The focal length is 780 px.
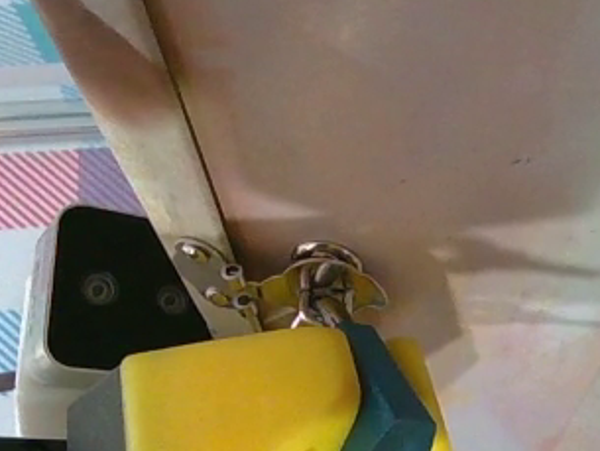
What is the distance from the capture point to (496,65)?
91 millimetres

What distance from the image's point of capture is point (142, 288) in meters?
0.190

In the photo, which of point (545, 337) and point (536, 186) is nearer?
point (536, 186)

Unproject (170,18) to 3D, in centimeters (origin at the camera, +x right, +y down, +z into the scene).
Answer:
(-1.4, -2.2, 9.0)

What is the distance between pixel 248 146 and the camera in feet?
0.351

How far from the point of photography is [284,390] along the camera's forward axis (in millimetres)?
109

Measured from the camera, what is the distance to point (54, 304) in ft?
0.589

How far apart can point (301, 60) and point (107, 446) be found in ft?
0.224

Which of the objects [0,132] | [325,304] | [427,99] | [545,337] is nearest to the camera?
[427,99]

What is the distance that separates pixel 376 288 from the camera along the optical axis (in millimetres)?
133

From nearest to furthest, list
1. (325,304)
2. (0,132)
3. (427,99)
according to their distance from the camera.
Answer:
(427,99), (325,304), (0,132)

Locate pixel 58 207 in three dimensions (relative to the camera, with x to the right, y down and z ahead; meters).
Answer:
(-0.250, -0.016, 0.847)

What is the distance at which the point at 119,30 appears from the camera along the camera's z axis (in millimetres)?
90

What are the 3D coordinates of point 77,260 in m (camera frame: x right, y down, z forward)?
(-0.050, 0.009, 0.185)

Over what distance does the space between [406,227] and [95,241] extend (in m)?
0.093

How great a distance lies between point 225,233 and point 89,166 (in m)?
0.772

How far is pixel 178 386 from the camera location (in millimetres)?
115

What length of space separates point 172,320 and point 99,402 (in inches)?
2.42

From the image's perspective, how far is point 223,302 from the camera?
13.9 cm

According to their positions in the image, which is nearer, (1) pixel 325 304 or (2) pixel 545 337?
(1) pixel 325 304

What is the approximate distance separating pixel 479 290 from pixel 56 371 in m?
0.099

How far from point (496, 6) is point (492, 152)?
2.5cm
